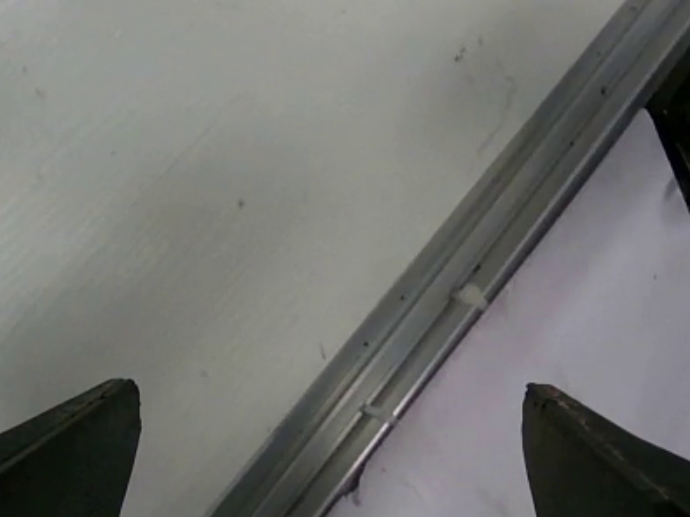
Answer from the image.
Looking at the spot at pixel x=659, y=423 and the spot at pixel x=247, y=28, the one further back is the spot at pixel x=659, y=423.
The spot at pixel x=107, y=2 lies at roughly 21cm from the camera.
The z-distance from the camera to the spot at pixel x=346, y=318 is 26cm.
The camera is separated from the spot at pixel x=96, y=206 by 21cm.
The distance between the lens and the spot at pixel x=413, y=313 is 28cm.
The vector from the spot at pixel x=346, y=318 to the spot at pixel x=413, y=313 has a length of 3cm.
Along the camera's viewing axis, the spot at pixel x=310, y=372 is 26cm out.
